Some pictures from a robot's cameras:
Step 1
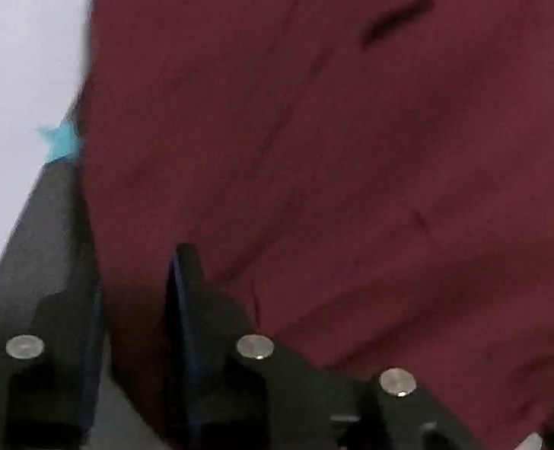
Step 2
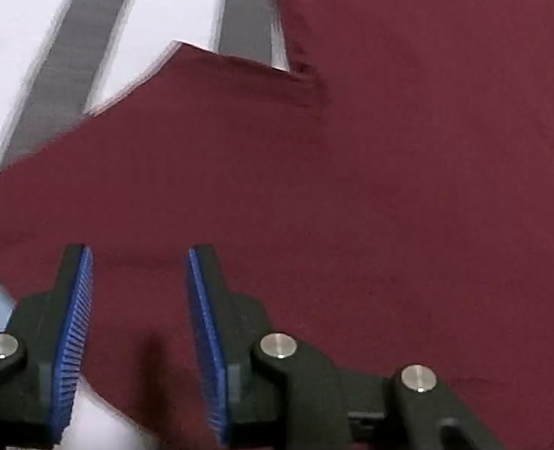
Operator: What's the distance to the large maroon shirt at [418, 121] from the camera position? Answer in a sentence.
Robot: It's about 30.1 cm away.
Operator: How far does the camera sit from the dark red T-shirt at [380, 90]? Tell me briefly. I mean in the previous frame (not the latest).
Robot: Roughly 17.0 cm from the viewpoint.
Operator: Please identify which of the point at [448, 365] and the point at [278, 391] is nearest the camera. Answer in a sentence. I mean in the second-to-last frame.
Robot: The point at [278, 391] sits closer.
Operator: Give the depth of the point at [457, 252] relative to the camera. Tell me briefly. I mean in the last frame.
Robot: Depth: 26.5 cm.
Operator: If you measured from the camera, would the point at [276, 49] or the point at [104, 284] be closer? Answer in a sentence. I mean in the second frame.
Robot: The point at [104, 284] is the nearer one.
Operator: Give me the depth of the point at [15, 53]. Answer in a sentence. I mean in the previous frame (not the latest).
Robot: The camera is 15.7 cm from the point at [15, 53].
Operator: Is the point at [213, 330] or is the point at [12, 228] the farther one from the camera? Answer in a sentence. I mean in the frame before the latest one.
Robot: The point at [12, 228] lies farther out.
